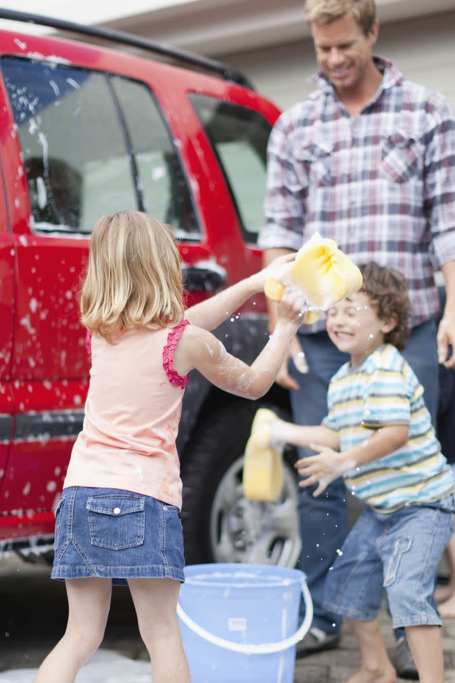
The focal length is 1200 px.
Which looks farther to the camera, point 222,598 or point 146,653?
point 146,653

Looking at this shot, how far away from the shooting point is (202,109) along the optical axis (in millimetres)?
4764

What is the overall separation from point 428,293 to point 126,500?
1772mm

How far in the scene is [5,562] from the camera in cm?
648

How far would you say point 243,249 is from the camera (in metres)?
4.63

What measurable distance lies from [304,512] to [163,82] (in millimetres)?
1723

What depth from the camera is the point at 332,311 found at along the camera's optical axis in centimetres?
366

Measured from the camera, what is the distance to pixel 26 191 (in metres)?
3.89

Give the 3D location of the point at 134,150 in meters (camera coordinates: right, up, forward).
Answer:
(-0.34, 0.69, 4.36)

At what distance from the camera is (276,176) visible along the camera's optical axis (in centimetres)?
448

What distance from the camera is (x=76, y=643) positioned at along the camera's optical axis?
2.88m

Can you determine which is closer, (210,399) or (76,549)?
(76,549)

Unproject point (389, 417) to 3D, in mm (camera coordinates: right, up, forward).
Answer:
(478, -225, 3540)

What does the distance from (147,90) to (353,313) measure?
56.2 inches

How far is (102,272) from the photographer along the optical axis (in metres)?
2.90

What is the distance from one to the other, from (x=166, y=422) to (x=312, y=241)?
0.62 metres

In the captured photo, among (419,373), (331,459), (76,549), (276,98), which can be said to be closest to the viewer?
(76,549)

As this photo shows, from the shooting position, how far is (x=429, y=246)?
4.27 m

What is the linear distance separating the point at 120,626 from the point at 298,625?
102 cm

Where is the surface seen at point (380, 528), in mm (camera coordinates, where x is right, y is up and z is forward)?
(487, -593, 3788)

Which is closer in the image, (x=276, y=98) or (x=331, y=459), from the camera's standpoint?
(x=331, y=459)

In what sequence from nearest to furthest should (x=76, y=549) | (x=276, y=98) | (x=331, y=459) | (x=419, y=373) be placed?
1. (x=76, y=549)
2. (x=331, y=459)
3. (x=419, y=373)
4. (x=276, y=98)

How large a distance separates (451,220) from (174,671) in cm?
199
